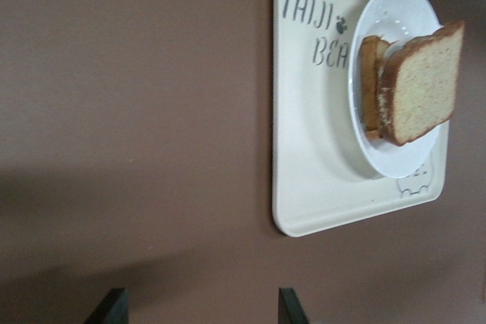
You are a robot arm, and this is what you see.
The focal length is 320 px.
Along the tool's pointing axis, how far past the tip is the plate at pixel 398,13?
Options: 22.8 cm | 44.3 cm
22.8 cm
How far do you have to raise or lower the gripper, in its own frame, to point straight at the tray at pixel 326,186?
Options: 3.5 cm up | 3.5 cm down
3.5 cm up
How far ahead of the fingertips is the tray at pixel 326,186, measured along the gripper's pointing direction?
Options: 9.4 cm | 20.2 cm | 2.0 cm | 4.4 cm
20.2 cm
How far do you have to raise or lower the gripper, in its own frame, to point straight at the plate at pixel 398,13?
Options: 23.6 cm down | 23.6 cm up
23.6 cm up
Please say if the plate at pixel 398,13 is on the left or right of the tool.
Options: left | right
right
